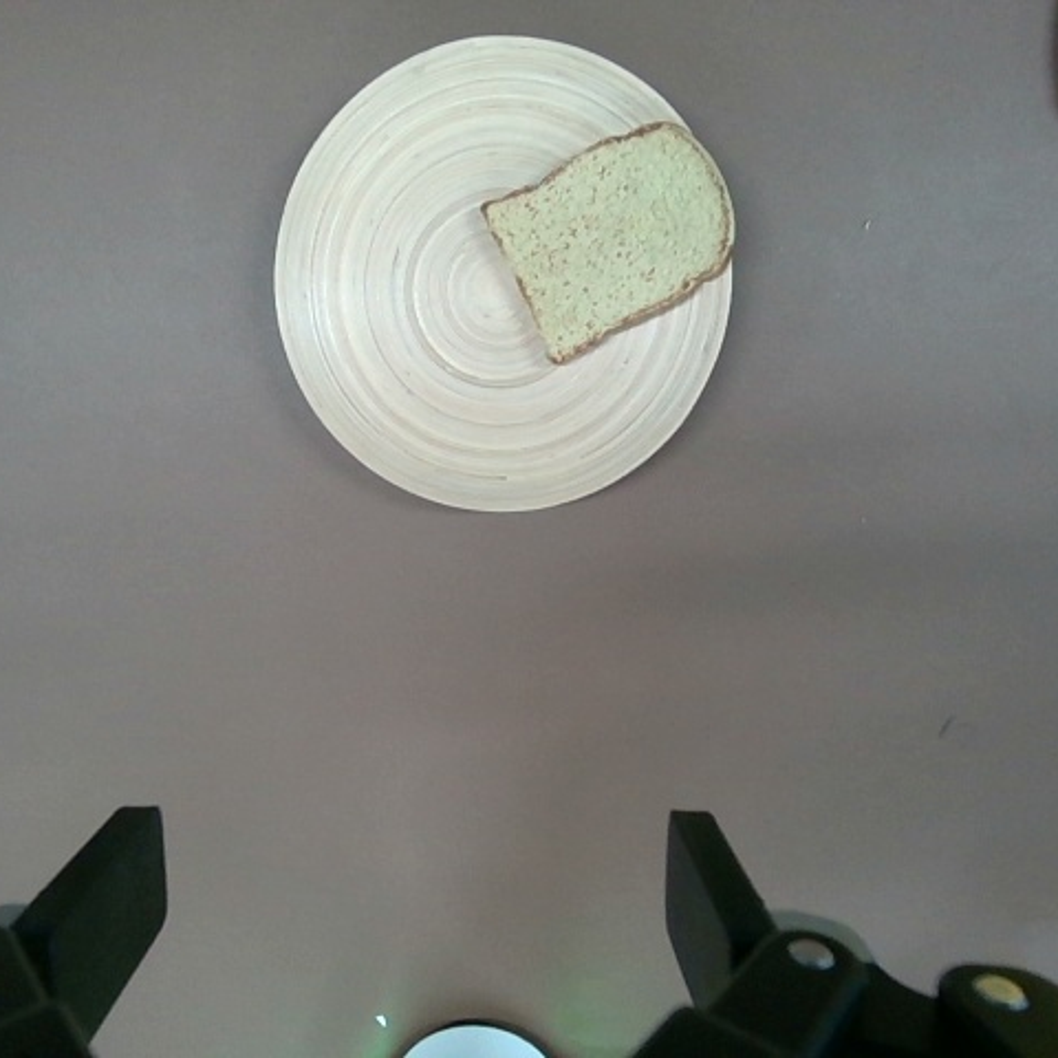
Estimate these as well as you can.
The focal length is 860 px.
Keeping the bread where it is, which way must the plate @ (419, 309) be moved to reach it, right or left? right
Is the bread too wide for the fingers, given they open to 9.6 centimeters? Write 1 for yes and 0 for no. 1
